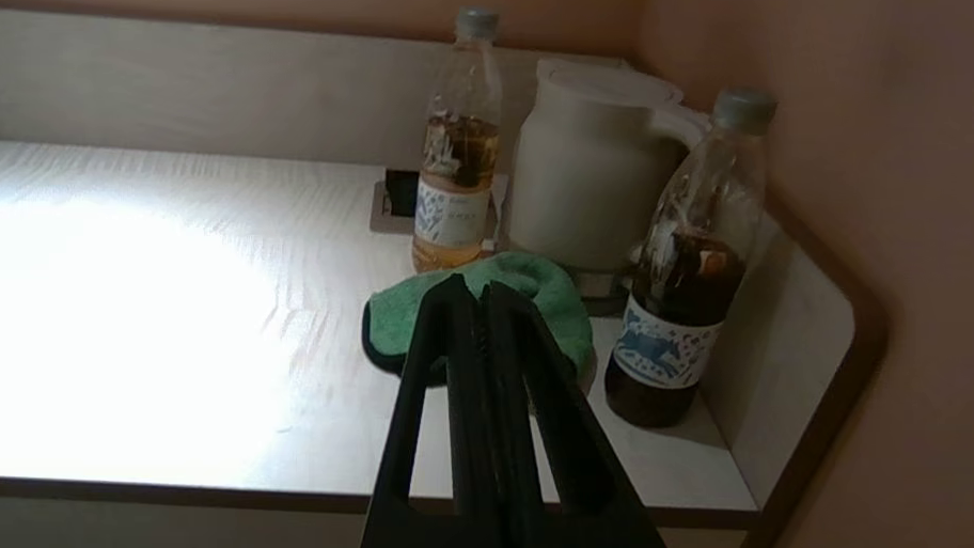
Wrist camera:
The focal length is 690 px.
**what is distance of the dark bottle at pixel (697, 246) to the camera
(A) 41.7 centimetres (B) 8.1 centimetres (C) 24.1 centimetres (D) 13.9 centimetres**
(A)

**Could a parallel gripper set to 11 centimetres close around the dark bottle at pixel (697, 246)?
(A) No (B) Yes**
(B)

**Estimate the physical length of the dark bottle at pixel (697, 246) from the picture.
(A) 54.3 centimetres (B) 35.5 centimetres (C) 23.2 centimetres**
(C)

